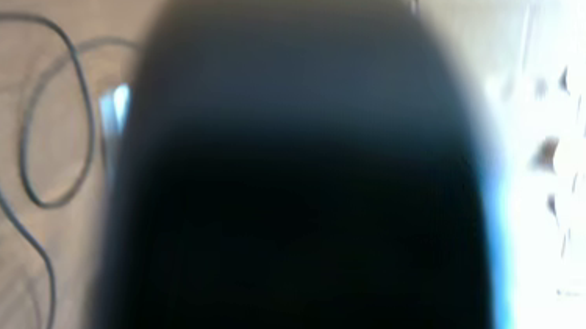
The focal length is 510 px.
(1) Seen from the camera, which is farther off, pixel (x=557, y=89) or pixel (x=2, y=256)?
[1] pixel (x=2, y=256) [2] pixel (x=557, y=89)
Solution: 2
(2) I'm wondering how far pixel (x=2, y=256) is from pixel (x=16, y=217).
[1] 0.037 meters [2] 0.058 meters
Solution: 1
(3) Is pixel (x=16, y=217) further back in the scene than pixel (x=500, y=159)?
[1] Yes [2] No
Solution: 2
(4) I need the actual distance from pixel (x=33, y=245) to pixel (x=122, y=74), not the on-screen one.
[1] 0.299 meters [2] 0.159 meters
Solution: 1
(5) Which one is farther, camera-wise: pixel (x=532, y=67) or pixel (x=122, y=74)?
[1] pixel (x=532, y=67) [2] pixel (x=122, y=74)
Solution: 1
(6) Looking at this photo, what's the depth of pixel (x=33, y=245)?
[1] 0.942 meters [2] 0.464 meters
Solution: 2
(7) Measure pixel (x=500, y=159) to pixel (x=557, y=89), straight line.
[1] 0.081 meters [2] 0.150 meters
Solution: 2
